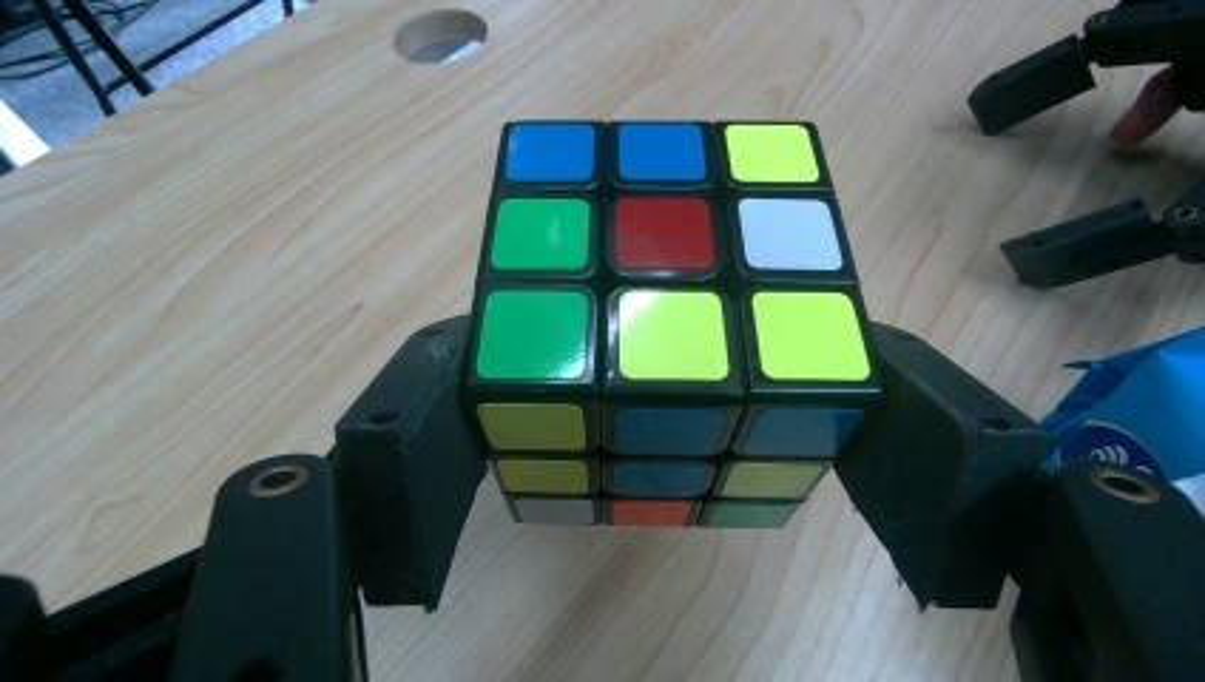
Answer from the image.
Seen from the camera, in which direction would pushing the puzzle cube seen at (672,390) sideways never bring it nearer to the blue wet-wipe pack: right or left?
(a) left
(b) right
=> (a)
If the blue wet-wipe pack is towed to the left on screen, is it being pulled toward the puzzle cube seen at (672,390)?
(a) no
(b) yes
=> (b)
Suppose a person claims the blue wet-wipe pack is closer to the lens than the puzzle cube seen at (672,390). Is that person wrong or right?
(a) wrong
(b) right
=> (a)
